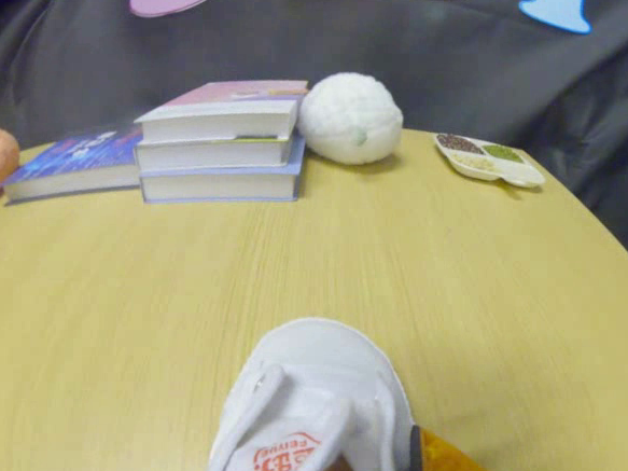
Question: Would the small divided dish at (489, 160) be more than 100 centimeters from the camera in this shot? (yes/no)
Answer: No.

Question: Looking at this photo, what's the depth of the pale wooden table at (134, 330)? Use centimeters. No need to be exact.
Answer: Approximately 22 centimeters.

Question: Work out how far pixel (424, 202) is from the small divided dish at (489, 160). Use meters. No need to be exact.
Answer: Approximately 0.18 meters.

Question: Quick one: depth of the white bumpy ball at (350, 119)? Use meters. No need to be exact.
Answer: Approximately 0.39 meters.

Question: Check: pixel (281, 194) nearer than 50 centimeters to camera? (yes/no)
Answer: Yes.

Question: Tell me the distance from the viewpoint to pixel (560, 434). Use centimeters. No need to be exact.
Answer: Approximately 14 centimeters.

